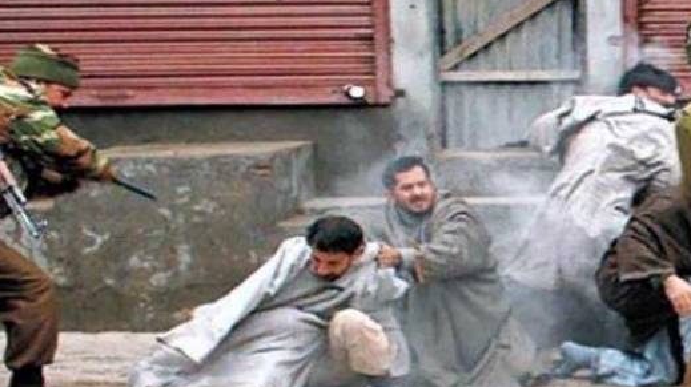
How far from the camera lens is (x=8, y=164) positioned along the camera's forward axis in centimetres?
705

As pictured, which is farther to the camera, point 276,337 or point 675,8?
point 675,8

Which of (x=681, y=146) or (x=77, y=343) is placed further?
(x=77, y=343)

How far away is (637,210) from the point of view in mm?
7733

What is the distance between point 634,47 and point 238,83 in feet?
6.91

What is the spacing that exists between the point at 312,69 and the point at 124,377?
2207 millimetres

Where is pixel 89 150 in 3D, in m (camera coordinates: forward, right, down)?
(7.11, -1.00, -0.17)

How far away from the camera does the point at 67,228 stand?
8.89 m

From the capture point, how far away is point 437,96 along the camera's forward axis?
975cm

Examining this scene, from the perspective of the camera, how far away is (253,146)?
925 cm

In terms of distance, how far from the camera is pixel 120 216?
8.84m

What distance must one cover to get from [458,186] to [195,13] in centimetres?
167

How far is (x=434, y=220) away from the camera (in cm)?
771

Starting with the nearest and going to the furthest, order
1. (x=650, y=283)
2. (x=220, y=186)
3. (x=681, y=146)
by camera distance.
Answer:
(x=681, y=146) < (x=650, y=283) < (x=220, y=186)

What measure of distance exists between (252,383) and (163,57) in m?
3.02

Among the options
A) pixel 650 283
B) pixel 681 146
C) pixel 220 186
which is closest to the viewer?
pixel 681 146

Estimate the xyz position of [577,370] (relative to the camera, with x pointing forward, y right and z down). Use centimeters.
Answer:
(805, 104, 79)

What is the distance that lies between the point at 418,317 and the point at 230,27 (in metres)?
2.43

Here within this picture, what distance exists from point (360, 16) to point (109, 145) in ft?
4.92

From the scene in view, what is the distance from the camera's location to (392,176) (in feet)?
25.5

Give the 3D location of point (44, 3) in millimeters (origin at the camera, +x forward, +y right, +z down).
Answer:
(9640, -1595, -1010)

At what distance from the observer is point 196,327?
7055 millimetres

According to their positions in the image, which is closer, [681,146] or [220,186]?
[681,146]
